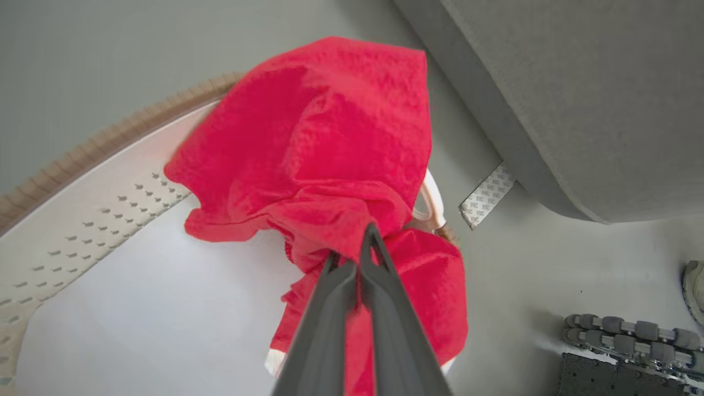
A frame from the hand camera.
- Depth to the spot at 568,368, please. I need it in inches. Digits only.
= 14.5
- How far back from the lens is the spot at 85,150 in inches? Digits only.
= 5.4
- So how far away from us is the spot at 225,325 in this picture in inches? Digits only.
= 8.9
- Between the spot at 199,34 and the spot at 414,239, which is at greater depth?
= spot at 199,34
